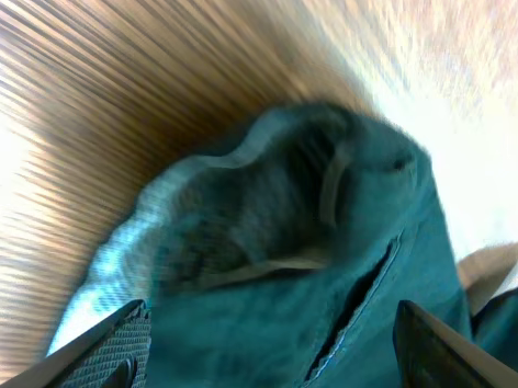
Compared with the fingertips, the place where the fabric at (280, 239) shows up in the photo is higher.
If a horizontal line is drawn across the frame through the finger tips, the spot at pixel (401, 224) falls above it.
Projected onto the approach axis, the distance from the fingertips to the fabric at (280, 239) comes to 3 centimetres.
